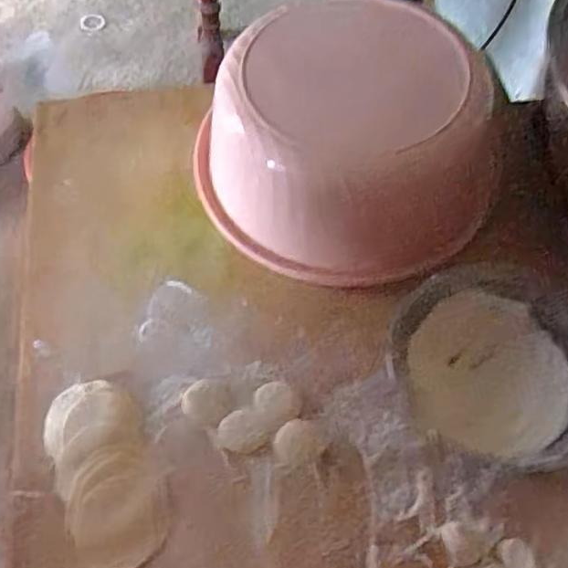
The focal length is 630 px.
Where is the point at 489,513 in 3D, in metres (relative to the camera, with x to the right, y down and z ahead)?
(0.167, 0.186, 0.510)

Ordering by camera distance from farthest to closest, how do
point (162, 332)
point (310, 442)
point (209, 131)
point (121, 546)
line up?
point (209, 131) → point (162, 332) → point (310, 442) → point (121, 546)

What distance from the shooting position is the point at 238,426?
0.559 metres

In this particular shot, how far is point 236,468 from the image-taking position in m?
0.541

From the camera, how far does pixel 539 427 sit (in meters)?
0.548

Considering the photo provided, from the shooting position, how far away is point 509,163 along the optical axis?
616 millimetres

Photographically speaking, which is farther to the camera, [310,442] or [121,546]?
[310,442]

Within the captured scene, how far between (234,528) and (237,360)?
151 mm

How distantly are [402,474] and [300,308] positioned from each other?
18.3 cm

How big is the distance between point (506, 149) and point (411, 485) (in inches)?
12.96

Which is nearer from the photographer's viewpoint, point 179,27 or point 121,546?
point 121,546

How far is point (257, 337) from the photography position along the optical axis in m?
0.606

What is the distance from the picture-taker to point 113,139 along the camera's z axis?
75.1cm

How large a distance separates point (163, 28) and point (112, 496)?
5.736ft

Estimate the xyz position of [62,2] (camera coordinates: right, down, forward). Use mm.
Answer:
(-691, -878, 1990)

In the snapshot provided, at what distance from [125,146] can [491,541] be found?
1.858 feet

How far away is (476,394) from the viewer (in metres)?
0.569

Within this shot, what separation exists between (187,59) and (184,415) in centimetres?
163.6

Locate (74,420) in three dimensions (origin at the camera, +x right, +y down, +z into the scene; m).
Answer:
(-0.183, 0.119, 0.549)

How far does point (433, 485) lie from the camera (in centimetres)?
52.7

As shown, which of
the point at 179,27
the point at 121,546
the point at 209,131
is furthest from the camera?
the point at 179,27

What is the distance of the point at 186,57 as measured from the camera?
1962mm

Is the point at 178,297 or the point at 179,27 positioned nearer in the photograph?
the point at 178,297
